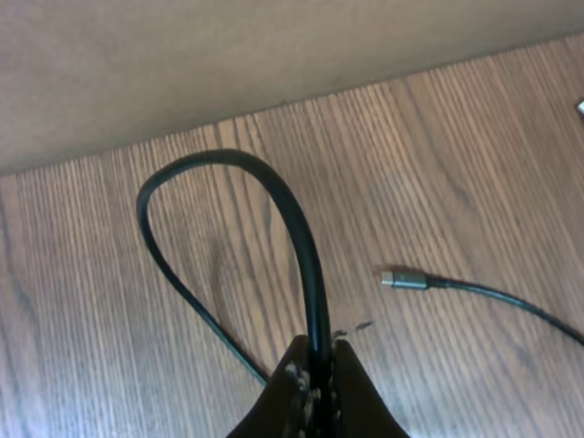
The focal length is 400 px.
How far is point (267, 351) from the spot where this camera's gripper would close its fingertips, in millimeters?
156

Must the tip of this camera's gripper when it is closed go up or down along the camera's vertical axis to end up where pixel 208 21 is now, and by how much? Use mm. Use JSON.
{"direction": "up", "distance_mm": 137}

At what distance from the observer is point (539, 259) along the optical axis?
0.247 metres

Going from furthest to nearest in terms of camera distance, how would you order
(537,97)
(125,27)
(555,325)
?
(537,97) → (555,325) → (125,27)

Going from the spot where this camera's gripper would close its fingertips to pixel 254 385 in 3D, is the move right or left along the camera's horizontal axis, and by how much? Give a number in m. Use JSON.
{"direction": "left", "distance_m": 0.030}

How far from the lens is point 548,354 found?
9.15 inches

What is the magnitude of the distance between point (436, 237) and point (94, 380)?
0.228 metres

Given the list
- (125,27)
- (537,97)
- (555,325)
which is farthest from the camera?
(537,97)

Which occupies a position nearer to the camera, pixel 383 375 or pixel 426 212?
pixel 383 375

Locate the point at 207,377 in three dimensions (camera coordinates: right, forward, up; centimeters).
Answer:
(-5.0, 24.1, -9.5)

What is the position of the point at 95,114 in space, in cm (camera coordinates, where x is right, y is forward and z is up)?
(-12.0, 25.4, 6.4)

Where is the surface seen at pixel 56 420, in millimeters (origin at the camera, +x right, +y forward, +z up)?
(-135, 240, -116)

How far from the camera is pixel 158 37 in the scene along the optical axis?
0.211 meters

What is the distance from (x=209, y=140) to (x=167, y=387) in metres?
0.159

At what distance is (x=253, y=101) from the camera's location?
283mm

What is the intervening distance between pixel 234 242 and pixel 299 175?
6.2 cm

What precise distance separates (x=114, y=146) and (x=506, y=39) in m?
0.297

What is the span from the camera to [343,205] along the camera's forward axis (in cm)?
26.2

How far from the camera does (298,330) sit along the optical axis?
24.4 cm

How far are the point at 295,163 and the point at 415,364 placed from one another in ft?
0.493

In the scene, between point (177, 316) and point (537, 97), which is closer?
point (177, 316)

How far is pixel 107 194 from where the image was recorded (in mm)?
271

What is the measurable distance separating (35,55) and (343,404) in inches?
8.71

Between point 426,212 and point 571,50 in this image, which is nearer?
point 426,212

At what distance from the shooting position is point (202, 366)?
243mm

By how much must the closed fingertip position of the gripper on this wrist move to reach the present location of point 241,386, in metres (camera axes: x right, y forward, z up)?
(-0.038, 0.144, -0.066)

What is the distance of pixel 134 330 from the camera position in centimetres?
25.0
